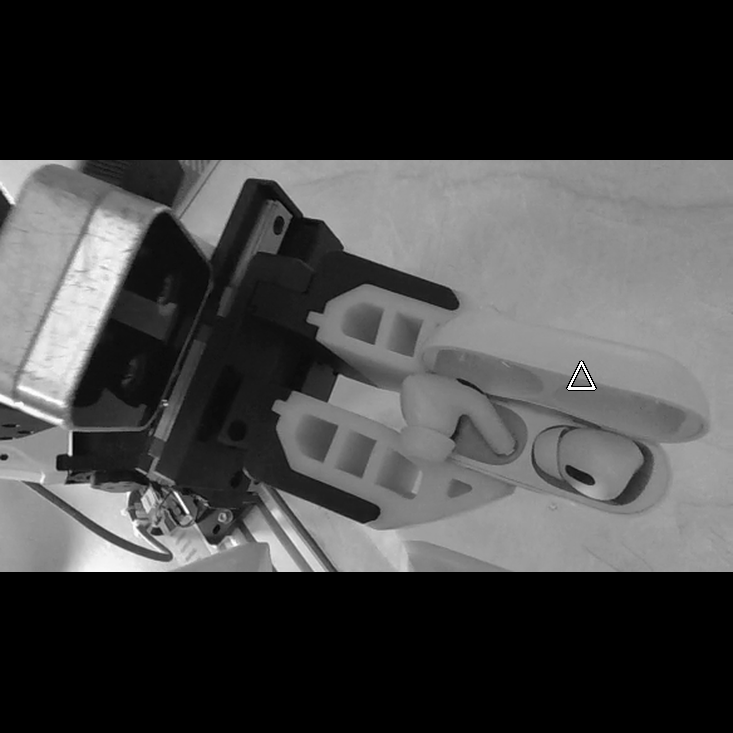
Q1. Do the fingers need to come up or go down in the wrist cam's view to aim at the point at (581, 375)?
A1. Up

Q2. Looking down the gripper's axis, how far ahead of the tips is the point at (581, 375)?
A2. 0.9 in

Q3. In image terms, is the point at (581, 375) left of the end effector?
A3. No

